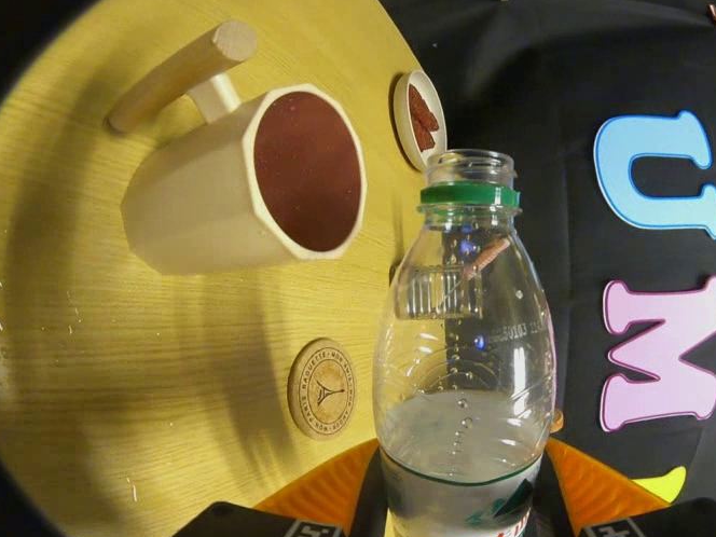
In this image, the depth of the spot at [713, 264] is roughly 426 mm.
Comparing the spot at [302, 322] with the spot at [291, 509], the object at greater depth is the spot at [302, 322].
Between the spot at [497, 442] and the spot at [301, 281], the one that lies farther from the camera is the spot at [301, 281].
